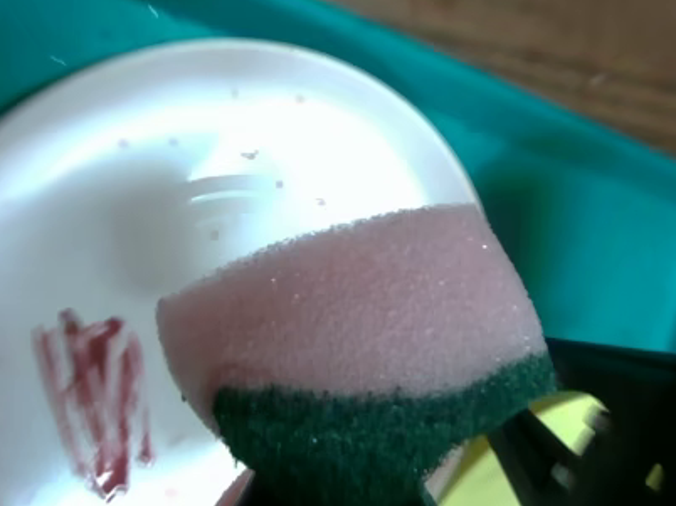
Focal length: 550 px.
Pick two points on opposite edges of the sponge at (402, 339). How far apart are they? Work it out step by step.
Physical size ≈ 4.6 cm
Opposite edges: (220, 436), (519, 278)
Apparent size = √((519 − 220)² + (436 − 278)²) = 338 px
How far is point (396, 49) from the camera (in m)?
0.19
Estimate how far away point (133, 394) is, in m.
0.17
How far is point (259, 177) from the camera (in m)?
0.18
